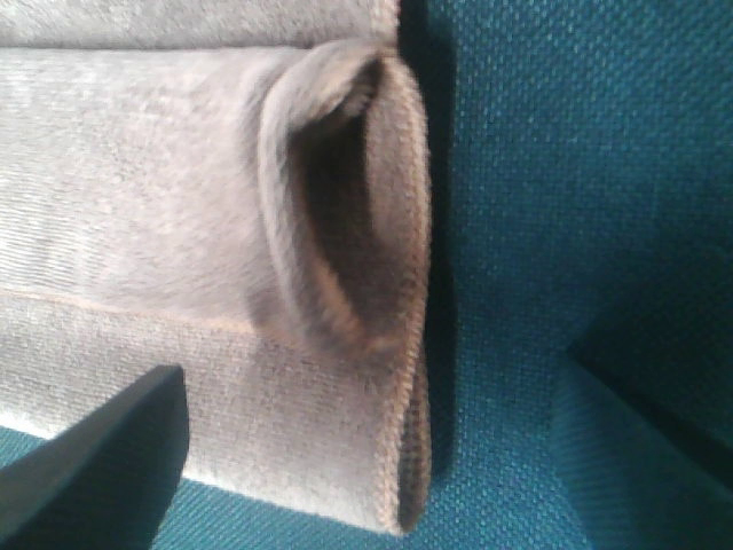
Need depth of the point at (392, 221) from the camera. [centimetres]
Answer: About 11.6 centimetres.
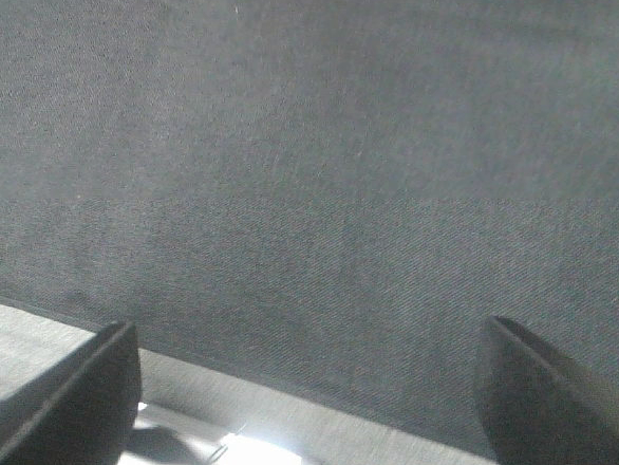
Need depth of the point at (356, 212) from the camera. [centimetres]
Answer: About 35.4 centimetres.
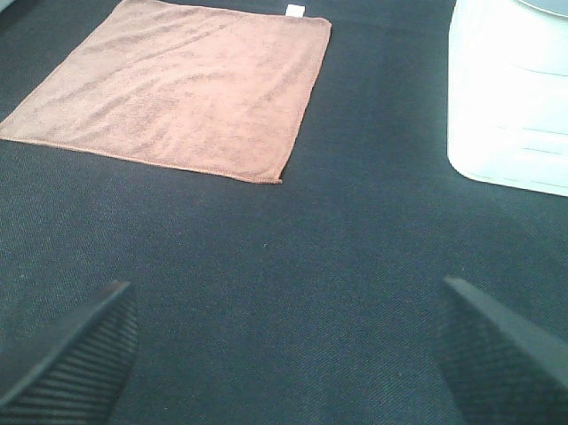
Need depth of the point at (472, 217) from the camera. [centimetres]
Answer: About 42.5 centimetres.
